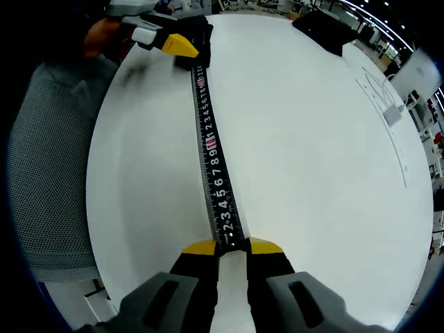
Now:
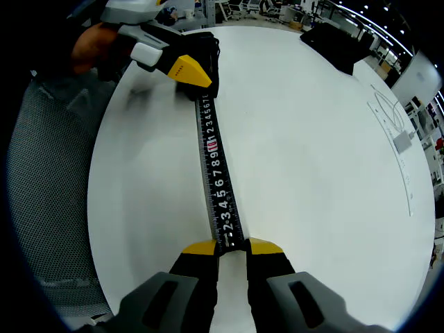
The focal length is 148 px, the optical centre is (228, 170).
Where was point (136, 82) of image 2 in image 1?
[136, 63]
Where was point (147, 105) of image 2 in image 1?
[144, 78]
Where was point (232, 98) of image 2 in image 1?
[221, 69]
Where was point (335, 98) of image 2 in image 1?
[322, 75]
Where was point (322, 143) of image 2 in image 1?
[306, 107]
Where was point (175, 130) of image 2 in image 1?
[169, 94]
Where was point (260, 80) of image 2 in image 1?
[248, 56]
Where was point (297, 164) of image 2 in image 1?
[279, 120]
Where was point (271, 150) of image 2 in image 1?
[254, 108]
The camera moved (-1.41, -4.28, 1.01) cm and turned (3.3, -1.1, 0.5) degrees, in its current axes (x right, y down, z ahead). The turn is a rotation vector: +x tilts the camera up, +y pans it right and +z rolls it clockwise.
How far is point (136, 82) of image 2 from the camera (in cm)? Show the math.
In image 1: (136, 63)
Lens distortion: too large to triangulate
Estimated depth ≈ 21.5 cm
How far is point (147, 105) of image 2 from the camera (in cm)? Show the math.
In image 1: (144, 78)
Lens distortion: too large to triangulate
Estimated depth ≈ 18.6 cm
